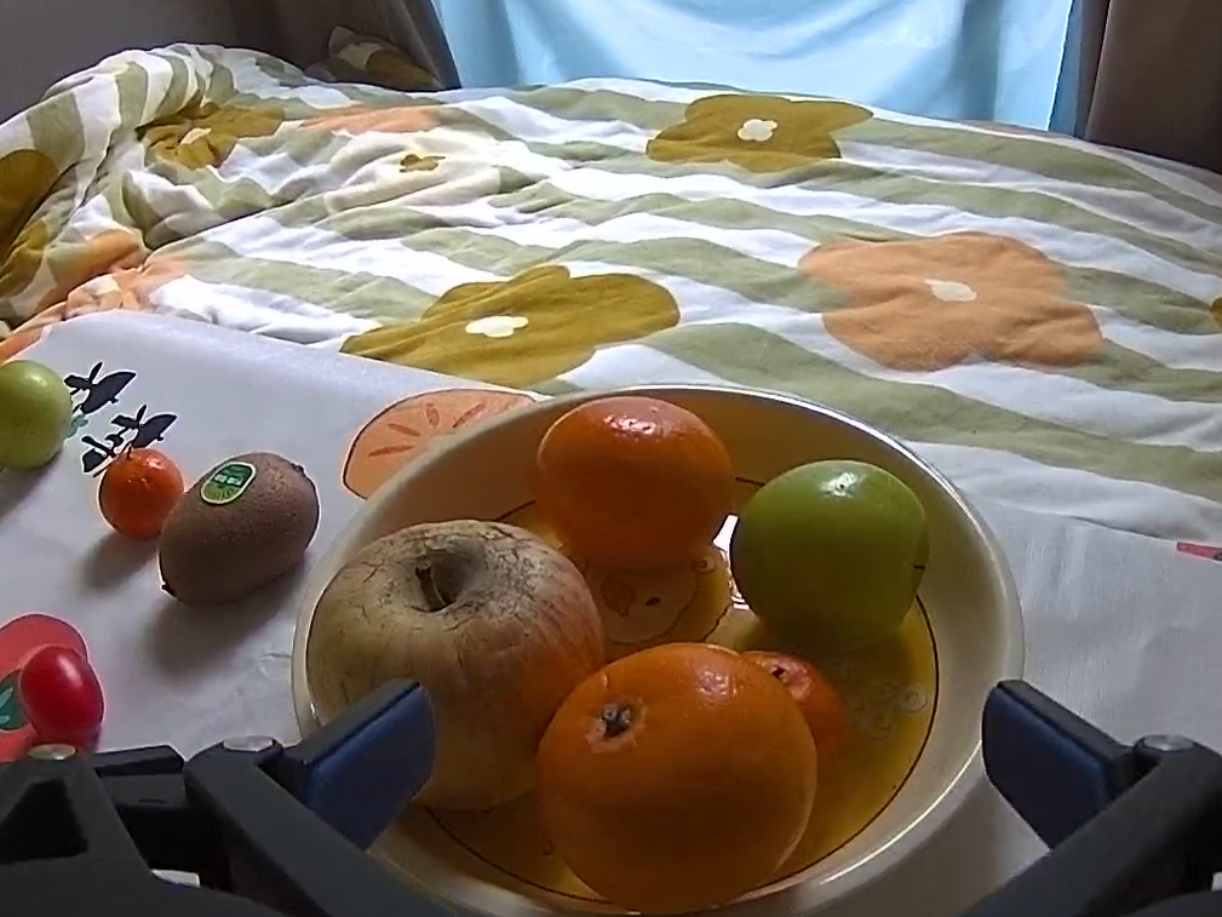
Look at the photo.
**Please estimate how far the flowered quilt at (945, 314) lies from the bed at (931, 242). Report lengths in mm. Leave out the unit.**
145

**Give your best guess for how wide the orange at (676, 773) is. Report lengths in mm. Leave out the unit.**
54

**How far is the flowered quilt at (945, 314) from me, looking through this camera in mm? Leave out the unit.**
774

